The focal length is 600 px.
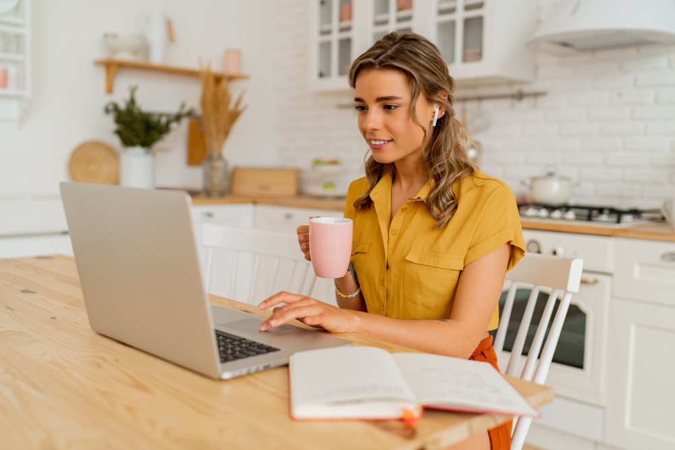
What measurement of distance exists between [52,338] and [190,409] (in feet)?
1.40

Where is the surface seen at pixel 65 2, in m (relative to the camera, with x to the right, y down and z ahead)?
(-1.52, -1.25, 3.33)

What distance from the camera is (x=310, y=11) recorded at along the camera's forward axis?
12.1 ft

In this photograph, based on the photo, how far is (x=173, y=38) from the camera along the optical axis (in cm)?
372

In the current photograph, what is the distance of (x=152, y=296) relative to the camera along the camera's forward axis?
819mm

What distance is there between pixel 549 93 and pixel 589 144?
1.08ft

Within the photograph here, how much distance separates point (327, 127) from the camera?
398 centimetres

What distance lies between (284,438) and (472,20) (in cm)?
268

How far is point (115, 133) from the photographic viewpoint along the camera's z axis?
3.32 m

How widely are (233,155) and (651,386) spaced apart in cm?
298

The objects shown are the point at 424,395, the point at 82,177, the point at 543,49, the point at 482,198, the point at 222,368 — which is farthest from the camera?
the point at 82,177

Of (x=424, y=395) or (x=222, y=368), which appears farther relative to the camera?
(x=222, y=368)

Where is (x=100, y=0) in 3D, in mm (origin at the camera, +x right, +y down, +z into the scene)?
(-1380, -1307, 3465)

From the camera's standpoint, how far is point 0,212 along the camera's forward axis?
2.65 metres

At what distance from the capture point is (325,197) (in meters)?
3.68

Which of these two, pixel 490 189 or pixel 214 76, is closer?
pixel 490 189

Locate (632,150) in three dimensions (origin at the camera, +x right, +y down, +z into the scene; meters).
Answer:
(1.31, -0.33, 2.66)

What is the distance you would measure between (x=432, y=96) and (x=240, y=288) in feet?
7.88

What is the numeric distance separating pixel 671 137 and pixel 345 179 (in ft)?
6.28

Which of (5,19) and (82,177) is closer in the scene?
(5,19)

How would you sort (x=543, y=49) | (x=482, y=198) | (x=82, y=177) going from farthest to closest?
1. (x=82, y=177)
2. (x=543, y=49)
3. (x=482, y=198)

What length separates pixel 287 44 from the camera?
14.0ft

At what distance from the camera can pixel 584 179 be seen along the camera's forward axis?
2.81 metres
